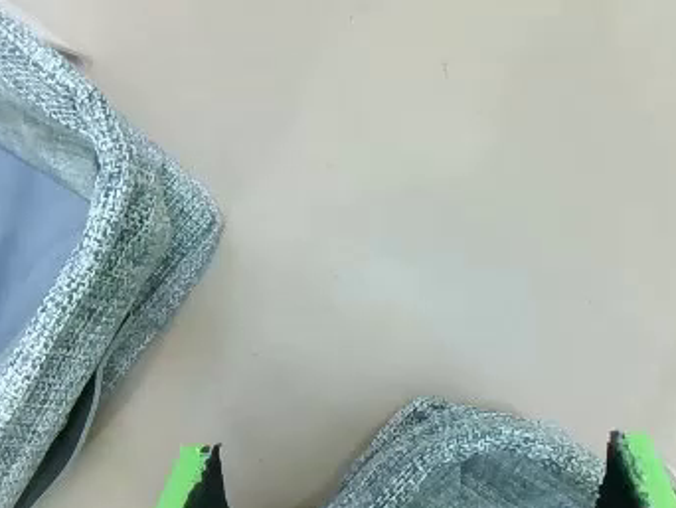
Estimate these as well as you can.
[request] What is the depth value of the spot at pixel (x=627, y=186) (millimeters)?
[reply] Looking through the camera, the spot at pixel (x=627, y=186) is about 282mm away.
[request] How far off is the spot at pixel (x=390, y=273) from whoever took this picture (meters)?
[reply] Measured from the camera, the spot at pixel (x=390, y=273) is 0.270m away.
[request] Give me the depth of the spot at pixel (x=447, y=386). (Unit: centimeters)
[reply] The spot at pixel (x=447, y=386) lies at roughly 26.5cm from the camera.
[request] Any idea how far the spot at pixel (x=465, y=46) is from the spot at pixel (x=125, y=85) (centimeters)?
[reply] The vector from the spot at pixel (x=465, y=46) to the spot at pixel (x=125, y=85) has a length of 14.1cm.
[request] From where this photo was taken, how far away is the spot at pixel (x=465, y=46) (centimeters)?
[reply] From the viewpoint of this photo, the spot at pixel (x=465, y=46) is 28.6cm away.
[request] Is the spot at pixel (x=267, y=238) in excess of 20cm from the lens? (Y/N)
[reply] Y
